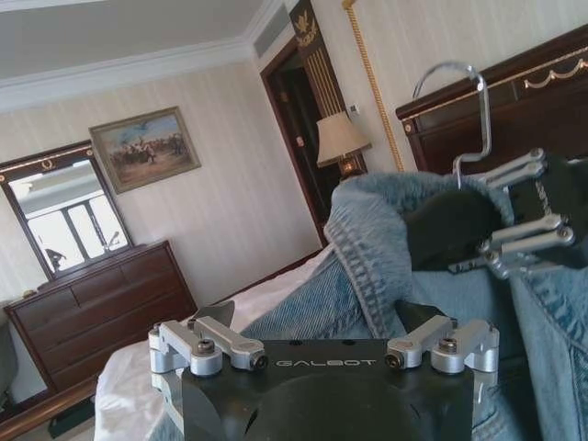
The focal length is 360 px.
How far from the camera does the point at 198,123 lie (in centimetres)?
346.0

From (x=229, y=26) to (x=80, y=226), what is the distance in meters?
2.195

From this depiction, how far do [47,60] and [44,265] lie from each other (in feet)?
5.150

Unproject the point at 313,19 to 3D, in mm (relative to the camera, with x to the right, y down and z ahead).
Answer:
(145, -1549, 2694)

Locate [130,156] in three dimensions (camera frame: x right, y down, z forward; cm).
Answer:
(-144.0, -61.3, 317.7)

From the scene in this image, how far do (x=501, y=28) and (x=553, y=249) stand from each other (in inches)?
75.15

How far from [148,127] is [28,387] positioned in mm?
2314

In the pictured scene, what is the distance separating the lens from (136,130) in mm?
3197

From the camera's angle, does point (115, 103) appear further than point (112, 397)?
Yes

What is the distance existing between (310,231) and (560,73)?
2.738 metres

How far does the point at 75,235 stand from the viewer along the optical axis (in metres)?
2.973

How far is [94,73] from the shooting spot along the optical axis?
303.6 centimetres

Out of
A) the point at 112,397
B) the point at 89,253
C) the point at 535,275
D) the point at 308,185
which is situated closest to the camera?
the point at 535,275

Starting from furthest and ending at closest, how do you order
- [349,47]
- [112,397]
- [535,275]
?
1. [349,47]
2. [112,397]
3. [535,275]

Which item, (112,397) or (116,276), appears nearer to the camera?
(112,397)

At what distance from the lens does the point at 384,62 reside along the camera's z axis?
2318 mm

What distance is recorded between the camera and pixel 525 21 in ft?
5.202

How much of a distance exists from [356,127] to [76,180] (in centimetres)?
229.8

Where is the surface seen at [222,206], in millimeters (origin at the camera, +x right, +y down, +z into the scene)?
(-702, -195, 3557)

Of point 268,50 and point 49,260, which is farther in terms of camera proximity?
point 268,50

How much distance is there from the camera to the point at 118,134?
3131mm

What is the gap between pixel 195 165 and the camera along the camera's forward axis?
3432 mm

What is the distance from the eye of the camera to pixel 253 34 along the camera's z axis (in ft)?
11.511
